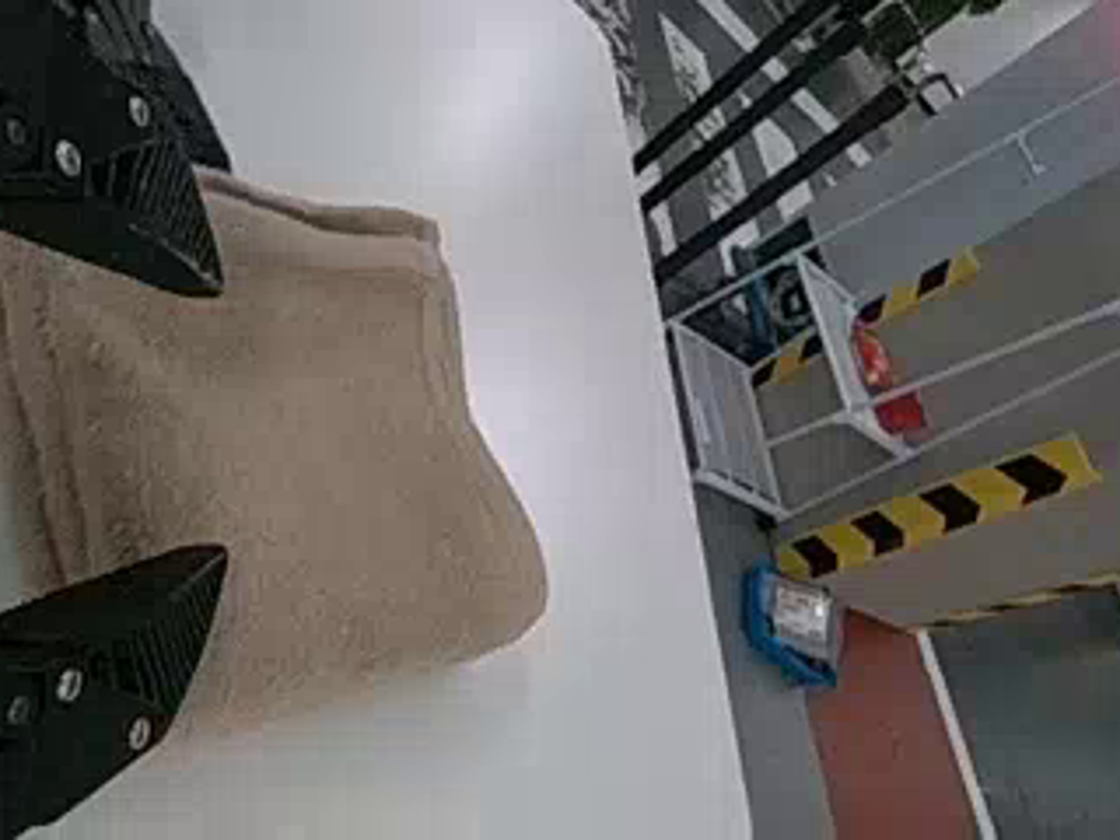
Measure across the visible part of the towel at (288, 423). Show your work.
Real size ≈ 17.3 cm
Opposite edges: (15, 507), (460, 371)
Apparent size = √((460 − 15)² + (507 − 371)²) = 465 px
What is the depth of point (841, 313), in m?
2.065
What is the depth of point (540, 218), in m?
0.532
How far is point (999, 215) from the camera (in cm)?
204.8
